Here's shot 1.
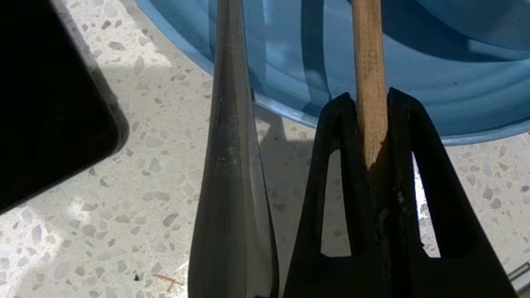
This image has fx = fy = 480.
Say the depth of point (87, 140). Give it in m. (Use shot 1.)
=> 0.154
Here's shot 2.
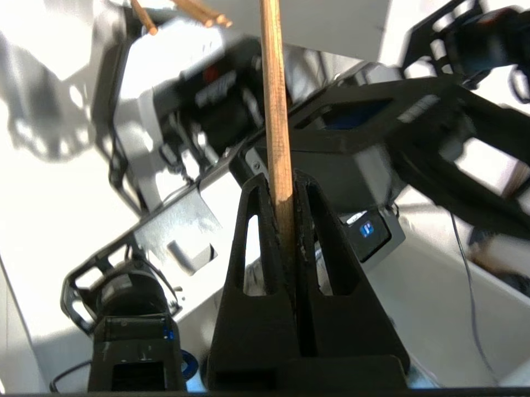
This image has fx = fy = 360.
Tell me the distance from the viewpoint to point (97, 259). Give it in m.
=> 0.460
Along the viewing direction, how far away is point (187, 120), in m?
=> 0.782
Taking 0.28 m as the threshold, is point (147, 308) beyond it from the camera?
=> Yes
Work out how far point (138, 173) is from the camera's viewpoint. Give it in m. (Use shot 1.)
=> 0.163
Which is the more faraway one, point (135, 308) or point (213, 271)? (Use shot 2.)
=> point (213, 271)
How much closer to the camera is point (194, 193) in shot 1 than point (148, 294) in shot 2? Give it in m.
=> 0.251
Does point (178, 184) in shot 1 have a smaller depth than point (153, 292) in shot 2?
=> Yes
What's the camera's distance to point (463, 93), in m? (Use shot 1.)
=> 0.145
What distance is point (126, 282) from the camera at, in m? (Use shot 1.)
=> 0.162
